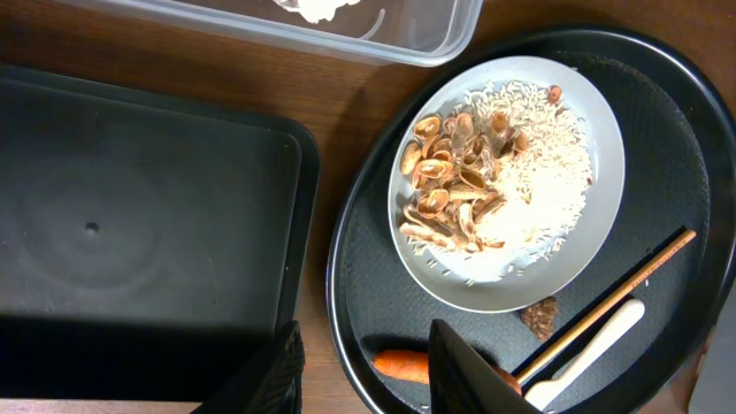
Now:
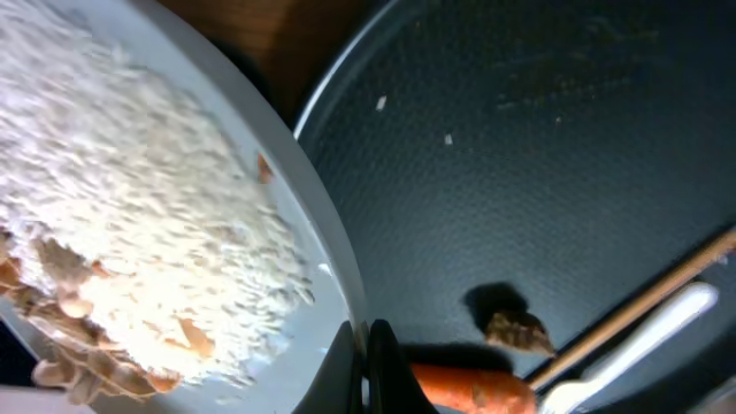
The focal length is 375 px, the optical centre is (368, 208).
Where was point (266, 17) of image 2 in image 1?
[299, 97]
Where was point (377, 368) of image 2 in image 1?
on the gripper
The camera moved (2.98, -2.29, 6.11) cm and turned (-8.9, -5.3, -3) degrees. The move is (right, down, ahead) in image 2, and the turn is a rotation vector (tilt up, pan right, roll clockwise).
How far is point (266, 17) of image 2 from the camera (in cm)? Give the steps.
Same point in image 1: (299, 97)
Lens distortion: small
Without the rotation = (299, 97) rotated by (8.9, 5.3, 3) degrees = (339, 29)
Parallax in x = 339 − 266 = 73 px
Pixels from centre = 339 − 368 = -29 px
Depth = (focal length × move right − pixels from centre × move ahead) / parallax = (375 × 2.98 − (-29) × 6.11) / 73 = (1117.5 − (-177.19)) / 73 = 1294.69 / 73 = 17.7 cm
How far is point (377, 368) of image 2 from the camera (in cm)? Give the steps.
Same point in image 1: it moves with the camera, so can't triangulate
Depth by eye ≈ 7.0 cm
